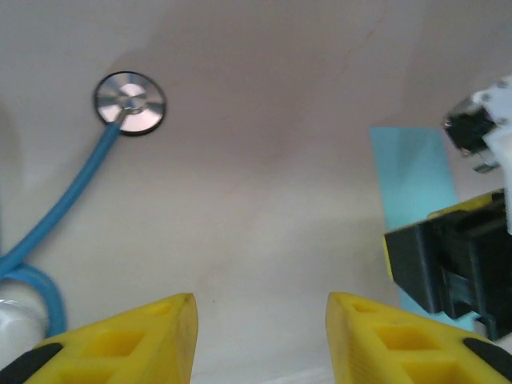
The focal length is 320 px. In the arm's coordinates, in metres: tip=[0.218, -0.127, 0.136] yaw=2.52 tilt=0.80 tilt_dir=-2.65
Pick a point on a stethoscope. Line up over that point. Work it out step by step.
Stethoscope: at (130, 102)
Going straight down, the gripper lands at: (181, 290)
Gap right in the image ≈ -0.042 m
Gap up in the image ≈ 0.120 m
Image right, in the arm's axes = (cos(yaw), sin(yaw)) = (cos(2.52), sin(2.52)) = (-0.813, 0.582)
Image up, in the arm's axes = (-sin(yaw), cos(yaw)) = (-0.582, -0.813)
Move = gap right × image right + gap up × image up = -0.042 × (-0.813, 0.582) + 0.120 × (-0.582, -0.813) = (-0.036, -0.122) m
Target = tip + move = (0.218, -0.127) + (-0.036, -0.122) = (0.182, -0.249) m
Distance to move = √((-0.036)² + (-0.122)²) = 0.127 m
Lined up already (within 0.02 m)? 0.127 ≥ 0.02, so no
